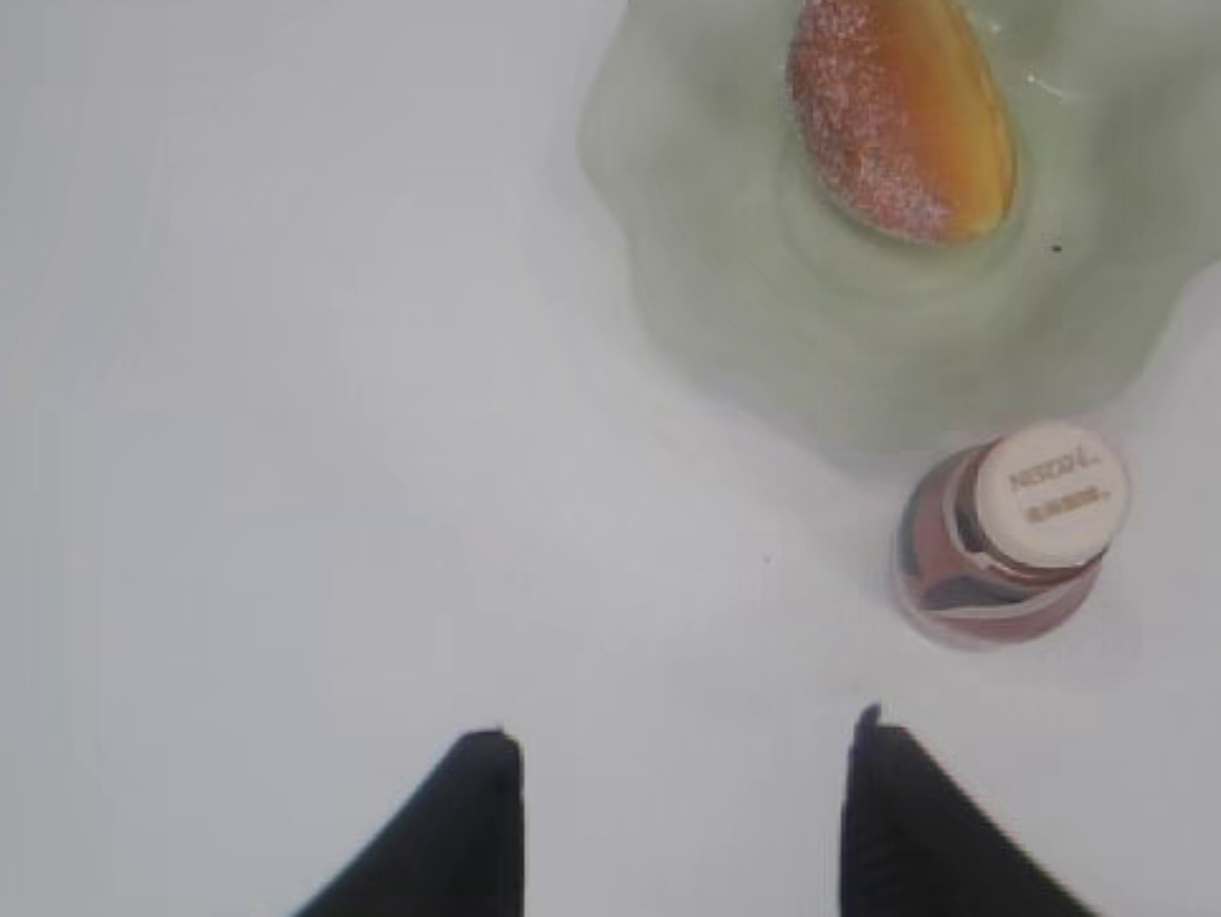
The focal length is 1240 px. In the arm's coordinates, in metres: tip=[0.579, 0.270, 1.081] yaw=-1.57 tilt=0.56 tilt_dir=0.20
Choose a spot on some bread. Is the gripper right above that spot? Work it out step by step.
Bread: at (895, 100)
Where the gripper would land: (775, 745)
Error right in the image ≈ 0.041 m
Error up in the image ≈ 0.205 m
Image right, in the arm's axes = (cos(yaw), sin(yaw)) = (cos(-1.57), sin(-1.57)) = (0.001, -1.000)
Image up, in the arm's axes = (-sin(yaw), cos(yaw)) = (1.000, 0.001)
Move = error right · image right + error up · image up = 0.041 · (0.001, -1.000) + 0.205 · (1.000, 0.001) = (0.205, -0.041) m
Goal = tip + move = (0.579, 0.270) + (0.205, -0.041) = (0.784, 0.229) m
Length of the move = √(0.205² + (-0.041)²) = 0.209 m
Lined up (within 0.02 m)? 0.209 ≥ 0.02, so no
